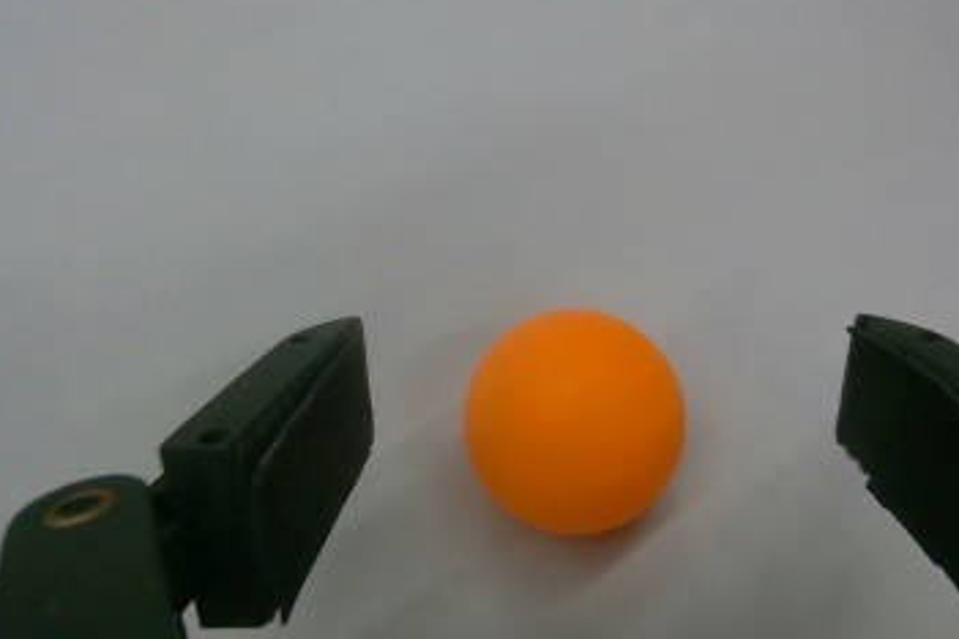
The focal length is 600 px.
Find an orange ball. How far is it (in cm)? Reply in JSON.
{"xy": [572, 400], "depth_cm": 9.5}
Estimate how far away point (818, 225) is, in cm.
16.7
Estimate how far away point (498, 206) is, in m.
0.160
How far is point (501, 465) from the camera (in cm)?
9.8
